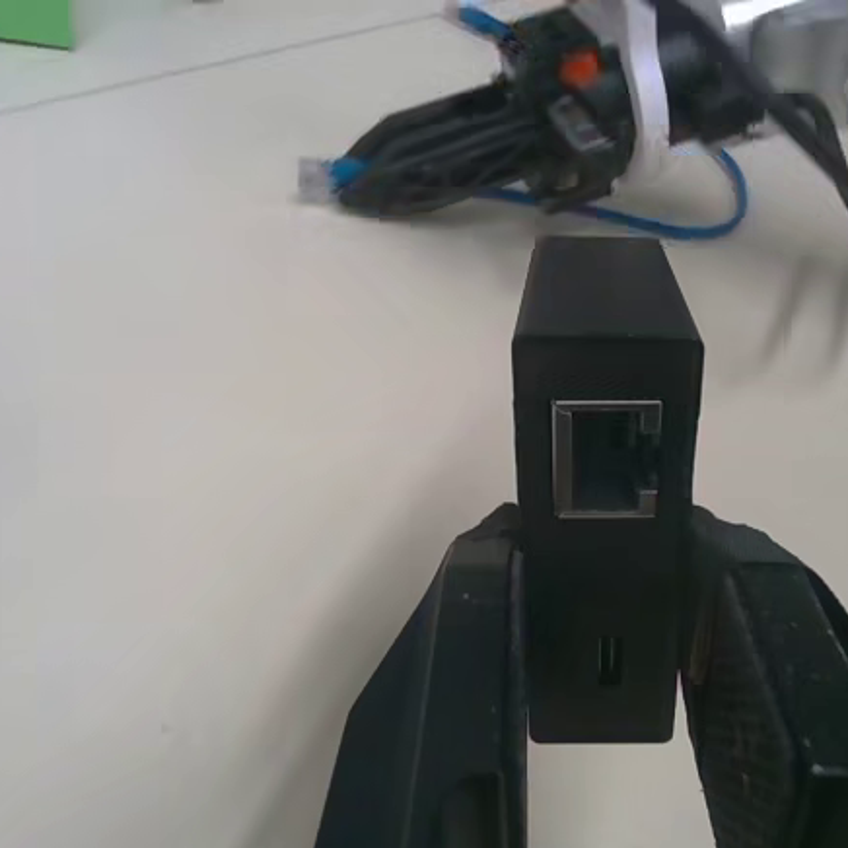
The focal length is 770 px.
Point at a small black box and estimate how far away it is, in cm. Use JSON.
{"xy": [605, 339], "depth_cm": 8.0}
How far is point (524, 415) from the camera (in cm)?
8.2
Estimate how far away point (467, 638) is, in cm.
6.8
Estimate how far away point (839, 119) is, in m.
0.28
